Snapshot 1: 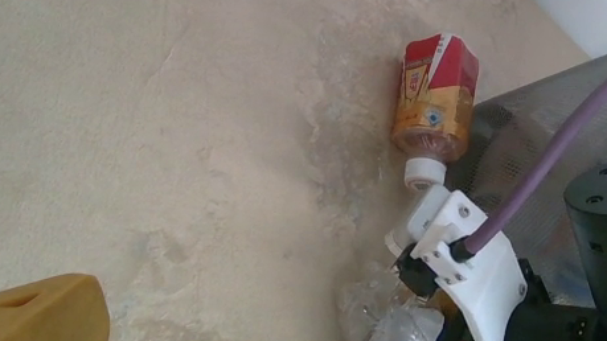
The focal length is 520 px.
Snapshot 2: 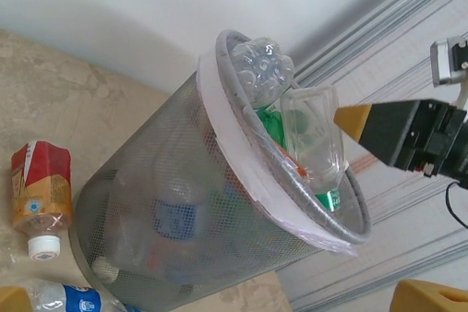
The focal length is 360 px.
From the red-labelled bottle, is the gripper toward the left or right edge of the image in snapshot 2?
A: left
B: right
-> B
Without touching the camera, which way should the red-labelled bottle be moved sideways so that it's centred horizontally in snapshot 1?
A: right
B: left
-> B
